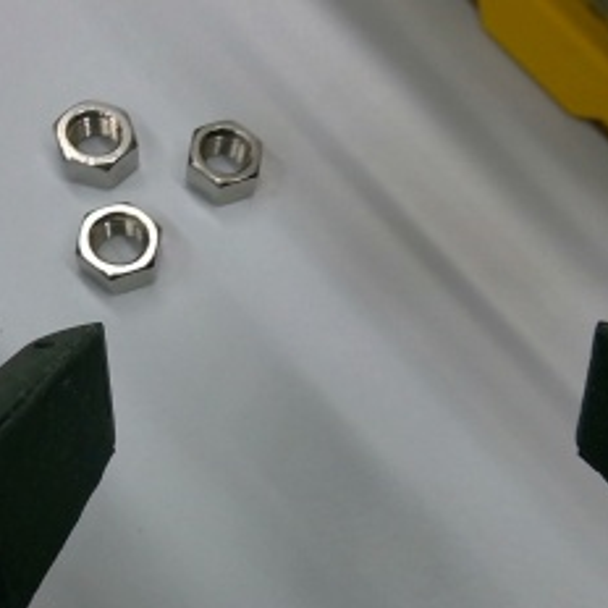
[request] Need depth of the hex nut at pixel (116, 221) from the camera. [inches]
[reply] Approx. 6.1 in.
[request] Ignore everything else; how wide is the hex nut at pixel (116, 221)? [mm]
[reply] Approx. 21 mm.
